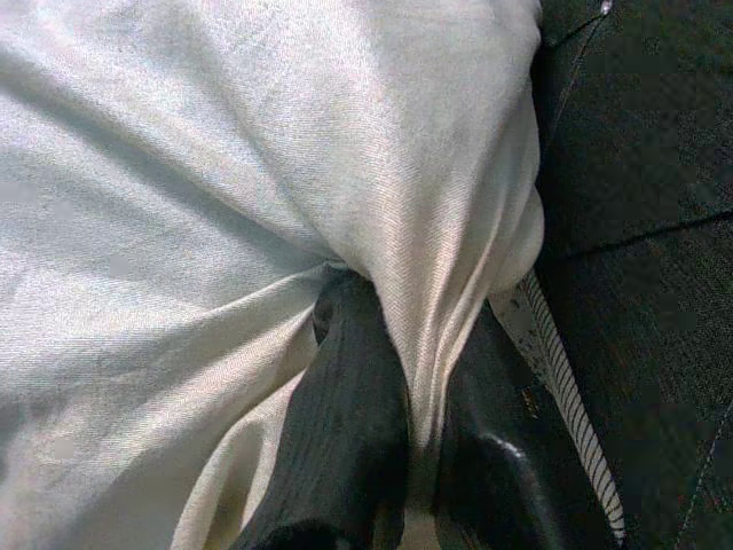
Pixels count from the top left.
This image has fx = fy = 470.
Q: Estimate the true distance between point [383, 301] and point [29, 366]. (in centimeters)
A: 7.1 centimeters
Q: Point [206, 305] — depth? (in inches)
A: 3.8 inches
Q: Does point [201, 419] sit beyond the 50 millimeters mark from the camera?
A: yes
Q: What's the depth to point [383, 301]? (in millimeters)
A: 68 millimeters
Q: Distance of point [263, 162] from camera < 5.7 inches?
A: yes
